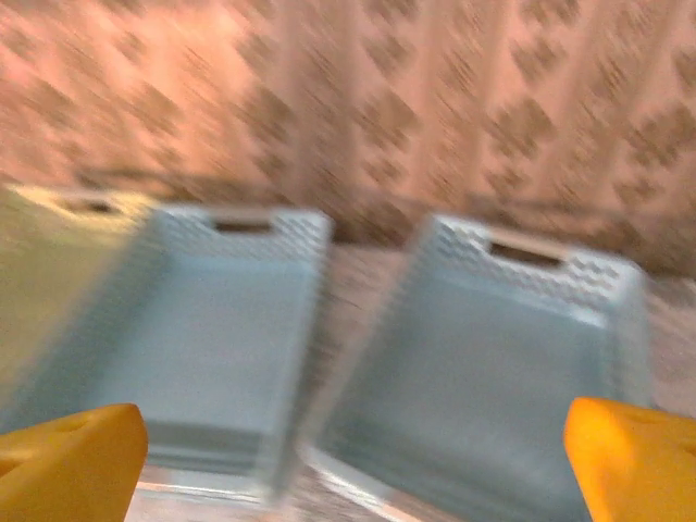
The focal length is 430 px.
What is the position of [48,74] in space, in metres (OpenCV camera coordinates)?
(-0.360, -0.221, 0.499)

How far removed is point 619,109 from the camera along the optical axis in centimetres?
41.7

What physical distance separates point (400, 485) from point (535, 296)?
24.8 centimetres

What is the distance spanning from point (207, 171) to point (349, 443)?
382 mm

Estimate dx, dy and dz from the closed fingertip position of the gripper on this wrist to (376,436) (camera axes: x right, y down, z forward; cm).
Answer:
(2.1, 11.5, 26.9)

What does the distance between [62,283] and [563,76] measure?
23.61 inches

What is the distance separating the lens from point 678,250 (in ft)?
1.677

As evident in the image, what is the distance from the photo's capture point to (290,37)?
426mm

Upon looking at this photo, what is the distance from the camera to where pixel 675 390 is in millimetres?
395

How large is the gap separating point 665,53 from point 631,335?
256 mm

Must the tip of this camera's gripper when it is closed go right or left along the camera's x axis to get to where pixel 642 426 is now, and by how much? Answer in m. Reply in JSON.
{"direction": "right", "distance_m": 0.051}

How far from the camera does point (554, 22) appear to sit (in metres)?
0.378

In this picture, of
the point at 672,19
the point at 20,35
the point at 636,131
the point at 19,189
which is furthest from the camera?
the point at 19,189

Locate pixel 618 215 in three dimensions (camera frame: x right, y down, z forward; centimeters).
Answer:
(31.4, -5.3, 49.4)

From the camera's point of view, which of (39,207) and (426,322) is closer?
(426,322)

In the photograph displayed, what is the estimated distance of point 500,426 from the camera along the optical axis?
1.203ft

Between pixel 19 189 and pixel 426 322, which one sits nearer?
pixel 426 322

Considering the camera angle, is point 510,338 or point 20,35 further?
point 20,35

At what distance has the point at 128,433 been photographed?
88 mm

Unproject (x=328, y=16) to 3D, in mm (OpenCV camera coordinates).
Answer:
(-21, -236, 408)

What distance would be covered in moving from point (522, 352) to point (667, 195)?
9.78 inches

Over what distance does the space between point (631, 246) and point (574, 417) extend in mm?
522

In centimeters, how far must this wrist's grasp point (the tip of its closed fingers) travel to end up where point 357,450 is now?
28.8

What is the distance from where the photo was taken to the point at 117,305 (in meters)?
0.425

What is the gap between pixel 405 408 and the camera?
38.1 centimetres

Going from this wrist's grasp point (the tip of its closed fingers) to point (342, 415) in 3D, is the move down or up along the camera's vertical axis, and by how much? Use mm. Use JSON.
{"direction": "down", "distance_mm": 87}

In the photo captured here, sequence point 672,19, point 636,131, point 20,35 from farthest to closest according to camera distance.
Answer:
point 20,35 → point 636,131 → point 672,19
